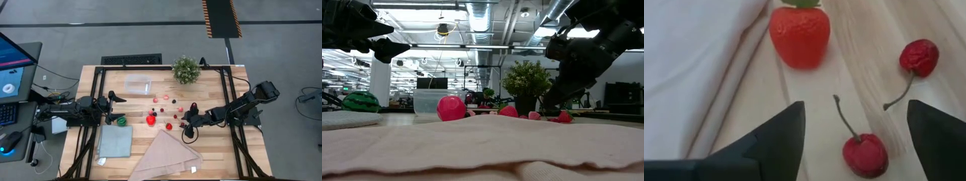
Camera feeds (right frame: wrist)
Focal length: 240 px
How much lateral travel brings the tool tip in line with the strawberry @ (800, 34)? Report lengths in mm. 31 millimeters left
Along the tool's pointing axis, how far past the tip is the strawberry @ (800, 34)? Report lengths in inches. Approximately 1.7 inches
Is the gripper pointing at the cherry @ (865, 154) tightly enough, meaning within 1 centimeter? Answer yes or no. No
